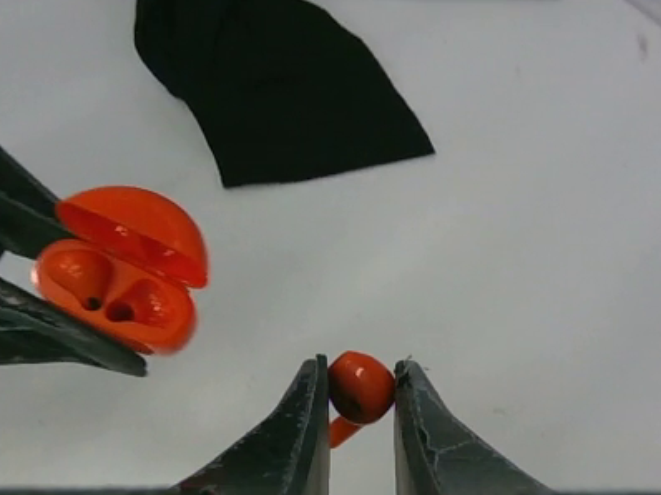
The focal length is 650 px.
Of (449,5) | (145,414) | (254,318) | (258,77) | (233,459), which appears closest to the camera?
(233,459)

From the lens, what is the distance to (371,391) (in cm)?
13.6

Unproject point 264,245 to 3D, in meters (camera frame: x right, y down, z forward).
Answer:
(-0.051, -0.001, 0.517)

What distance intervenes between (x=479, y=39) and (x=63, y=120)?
37.9 cm

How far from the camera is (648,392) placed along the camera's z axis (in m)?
0.450

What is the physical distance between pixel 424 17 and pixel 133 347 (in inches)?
20.26

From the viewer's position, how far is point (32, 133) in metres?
0.575

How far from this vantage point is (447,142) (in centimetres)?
55.9

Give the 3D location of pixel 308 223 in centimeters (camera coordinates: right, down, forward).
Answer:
(-1.7, -1.8, 52.4)

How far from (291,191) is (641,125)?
12.32 inches

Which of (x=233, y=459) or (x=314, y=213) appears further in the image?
(x=314, y=213)

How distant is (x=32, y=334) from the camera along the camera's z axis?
8.27 inches

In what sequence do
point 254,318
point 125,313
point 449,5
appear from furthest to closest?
point 449,5, point 254,318, point 125,313

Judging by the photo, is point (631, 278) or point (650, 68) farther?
point (650, 68)

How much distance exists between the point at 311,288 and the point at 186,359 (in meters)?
0.106

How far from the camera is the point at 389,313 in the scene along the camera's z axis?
485 mm

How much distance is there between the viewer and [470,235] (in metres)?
0.515

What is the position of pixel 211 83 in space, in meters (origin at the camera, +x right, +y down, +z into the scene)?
(-0.099, -0.137, 0.565)

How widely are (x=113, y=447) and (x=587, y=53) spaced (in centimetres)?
52.5

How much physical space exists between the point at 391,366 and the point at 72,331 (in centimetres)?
30.1

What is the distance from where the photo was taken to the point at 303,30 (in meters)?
0.590

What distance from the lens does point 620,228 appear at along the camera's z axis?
0.514 meters

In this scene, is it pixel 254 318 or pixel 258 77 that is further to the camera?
pixel 258 77
